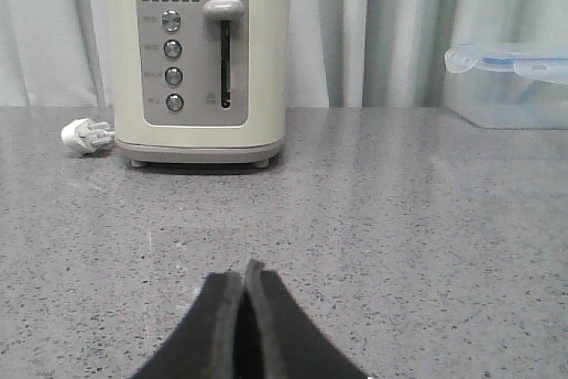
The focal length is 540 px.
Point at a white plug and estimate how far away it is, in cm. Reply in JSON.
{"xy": [84, 136], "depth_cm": 48.7}
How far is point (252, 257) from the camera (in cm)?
32.6
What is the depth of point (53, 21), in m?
0.65
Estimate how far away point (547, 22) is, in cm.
67.7
